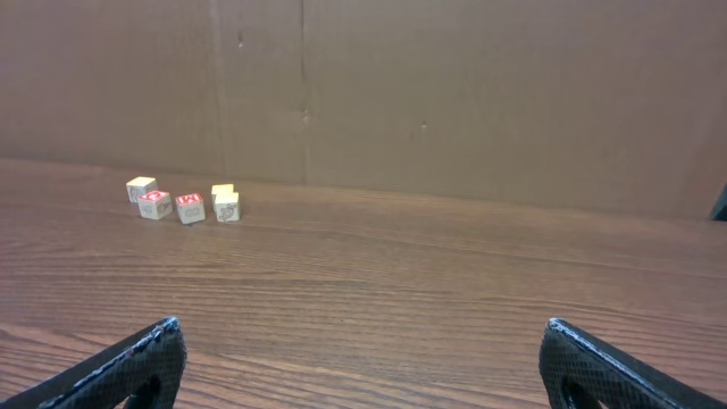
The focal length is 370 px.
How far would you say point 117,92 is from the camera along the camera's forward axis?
24.64 inches

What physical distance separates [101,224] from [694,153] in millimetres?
846

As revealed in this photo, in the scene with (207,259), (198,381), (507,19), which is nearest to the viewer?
(198,381)

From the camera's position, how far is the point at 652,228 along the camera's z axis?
1.814 feet

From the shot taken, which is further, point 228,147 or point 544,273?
point 228,147

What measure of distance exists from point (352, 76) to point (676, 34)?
0.432m

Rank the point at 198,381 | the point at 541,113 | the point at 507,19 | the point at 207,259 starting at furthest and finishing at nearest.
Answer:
the point at 541,113 > the point at 507,19 > the point at 207,259 > the point at 198,381

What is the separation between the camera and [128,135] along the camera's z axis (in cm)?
66.0

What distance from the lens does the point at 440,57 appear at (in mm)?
528

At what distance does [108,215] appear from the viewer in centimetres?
51.2

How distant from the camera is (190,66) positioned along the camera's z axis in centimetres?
58.5

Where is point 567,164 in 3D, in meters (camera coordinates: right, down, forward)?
(0.322, -0.060, 0.569)

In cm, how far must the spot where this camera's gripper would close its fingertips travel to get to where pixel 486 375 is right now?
25.8

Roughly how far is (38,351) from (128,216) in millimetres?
238

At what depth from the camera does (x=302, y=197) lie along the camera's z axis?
59.5 centimetres

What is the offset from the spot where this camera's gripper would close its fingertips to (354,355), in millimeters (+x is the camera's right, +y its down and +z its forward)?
(-4, 97, 223)

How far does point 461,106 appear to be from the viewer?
0.553 m

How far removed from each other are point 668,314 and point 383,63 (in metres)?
0.461

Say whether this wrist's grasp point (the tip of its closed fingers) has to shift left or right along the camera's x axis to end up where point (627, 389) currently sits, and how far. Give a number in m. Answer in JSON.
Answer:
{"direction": "right", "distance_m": 0.048}

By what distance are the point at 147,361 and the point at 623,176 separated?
669 millimetres

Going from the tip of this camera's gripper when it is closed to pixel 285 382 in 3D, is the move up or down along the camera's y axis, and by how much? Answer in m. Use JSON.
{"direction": "down", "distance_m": 0.107}

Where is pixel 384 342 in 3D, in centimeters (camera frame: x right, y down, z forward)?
(2.2, 12.6, 33.1)

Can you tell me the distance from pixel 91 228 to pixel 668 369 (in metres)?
0.651

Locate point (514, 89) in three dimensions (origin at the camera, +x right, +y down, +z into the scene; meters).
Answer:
(0.223, -0.165, 0.533)

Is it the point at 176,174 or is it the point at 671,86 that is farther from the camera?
the point at 176,174

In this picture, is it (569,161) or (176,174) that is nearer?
(569,161)

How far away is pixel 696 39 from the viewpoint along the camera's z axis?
1.560 ft
